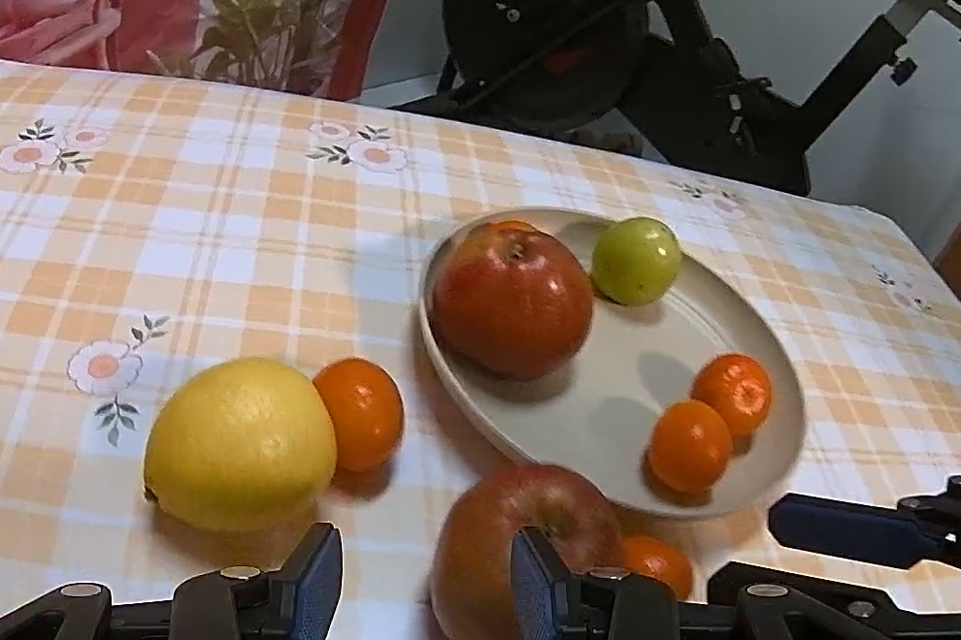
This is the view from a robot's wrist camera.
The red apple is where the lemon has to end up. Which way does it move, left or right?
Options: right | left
right
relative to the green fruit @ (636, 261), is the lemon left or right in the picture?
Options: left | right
left
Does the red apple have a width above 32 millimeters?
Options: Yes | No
Yes
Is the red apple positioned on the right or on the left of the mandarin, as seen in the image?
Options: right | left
right
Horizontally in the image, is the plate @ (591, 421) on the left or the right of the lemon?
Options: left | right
right
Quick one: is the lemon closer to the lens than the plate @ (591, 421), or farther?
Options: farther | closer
closer
